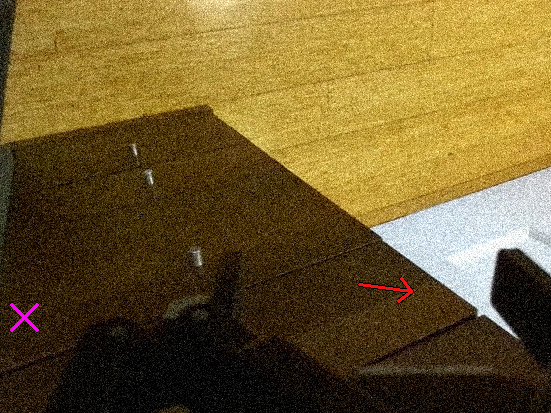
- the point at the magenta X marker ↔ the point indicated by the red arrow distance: 322mm.
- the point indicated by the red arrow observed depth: 372mm.
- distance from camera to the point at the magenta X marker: 393mm.
